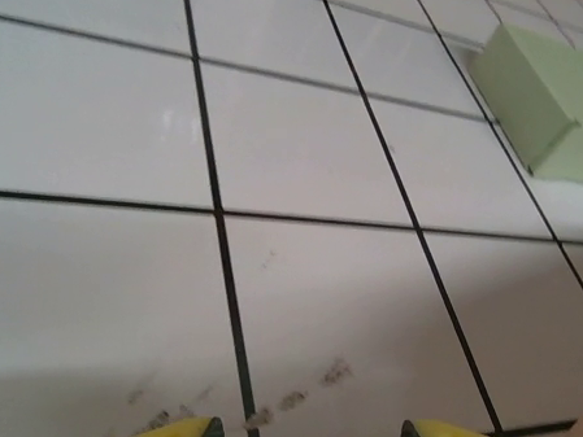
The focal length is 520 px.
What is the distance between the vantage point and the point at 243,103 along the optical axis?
0.259 m

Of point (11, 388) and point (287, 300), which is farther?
point (287, 300)

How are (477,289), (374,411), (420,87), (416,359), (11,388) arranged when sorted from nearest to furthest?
1. (11,388)
2. (374,411)
3. (416,359)
4. (477,289)
5. (420,87)

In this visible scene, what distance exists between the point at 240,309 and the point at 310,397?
0.040 m

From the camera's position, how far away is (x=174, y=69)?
0.255 metres

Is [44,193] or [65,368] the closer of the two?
[65,368]

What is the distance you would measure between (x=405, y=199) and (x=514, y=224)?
72 millimetres

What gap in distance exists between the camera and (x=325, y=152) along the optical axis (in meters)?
0.259

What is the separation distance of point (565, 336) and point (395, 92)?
172mm

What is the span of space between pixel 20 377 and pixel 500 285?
0.206 meters

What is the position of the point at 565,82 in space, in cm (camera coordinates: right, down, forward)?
(17.8, -8.8, 33.3)

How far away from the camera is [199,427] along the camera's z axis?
0.273ft

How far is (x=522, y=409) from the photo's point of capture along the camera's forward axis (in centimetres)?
20.3

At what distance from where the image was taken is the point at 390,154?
279 millimetres

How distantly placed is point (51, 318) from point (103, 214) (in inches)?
1.76

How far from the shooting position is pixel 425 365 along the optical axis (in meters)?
0.199

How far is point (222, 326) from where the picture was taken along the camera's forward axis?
17.7 cm

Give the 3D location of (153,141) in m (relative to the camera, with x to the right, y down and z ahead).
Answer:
(-0.058, -0.032, 0.220)

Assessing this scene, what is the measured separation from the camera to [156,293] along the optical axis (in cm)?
17.5

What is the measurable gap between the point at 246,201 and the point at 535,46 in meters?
0.254

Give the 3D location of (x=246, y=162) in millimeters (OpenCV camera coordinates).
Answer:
(-20, -25, 233)

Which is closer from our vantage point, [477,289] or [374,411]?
[374,411]

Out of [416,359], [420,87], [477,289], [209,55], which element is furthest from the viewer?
[420,87]
